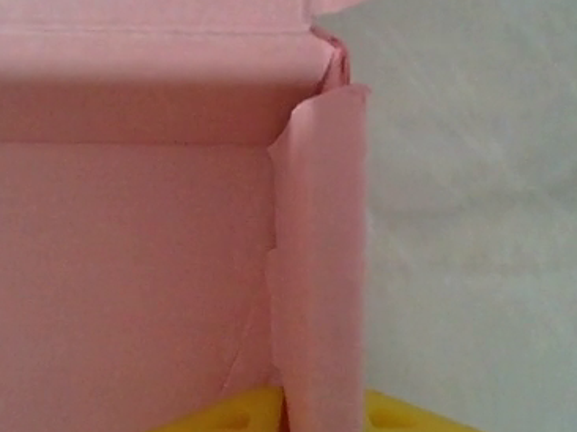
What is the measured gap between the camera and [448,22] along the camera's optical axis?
10.7 centimetres

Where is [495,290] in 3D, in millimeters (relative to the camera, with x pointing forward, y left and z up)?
(114, -38, -14)

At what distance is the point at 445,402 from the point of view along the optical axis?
0.116m

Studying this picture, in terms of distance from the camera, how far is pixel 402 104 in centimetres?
10.8

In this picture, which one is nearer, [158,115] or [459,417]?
[158,115]

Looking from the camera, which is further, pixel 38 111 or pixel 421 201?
pixel 421 201

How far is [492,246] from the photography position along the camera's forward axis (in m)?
0.113

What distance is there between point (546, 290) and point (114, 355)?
78mm

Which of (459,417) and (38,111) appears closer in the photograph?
(38,111)

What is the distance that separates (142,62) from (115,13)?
0.095 feet

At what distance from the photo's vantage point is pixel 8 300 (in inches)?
4.07

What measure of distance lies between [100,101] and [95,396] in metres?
0.050

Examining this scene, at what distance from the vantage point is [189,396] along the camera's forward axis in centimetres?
10.8

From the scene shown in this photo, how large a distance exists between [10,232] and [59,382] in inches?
1.03

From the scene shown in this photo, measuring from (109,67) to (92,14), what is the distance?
2.9 centimetres

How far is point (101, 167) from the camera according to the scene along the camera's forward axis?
10.3 centimetres

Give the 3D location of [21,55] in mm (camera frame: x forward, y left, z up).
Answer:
(80, 35, 21)

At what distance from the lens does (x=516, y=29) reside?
108mm

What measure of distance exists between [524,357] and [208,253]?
0.204ft

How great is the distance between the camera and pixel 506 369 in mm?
116

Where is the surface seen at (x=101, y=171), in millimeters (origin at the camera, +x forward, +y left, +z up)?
(103, 31, 8)
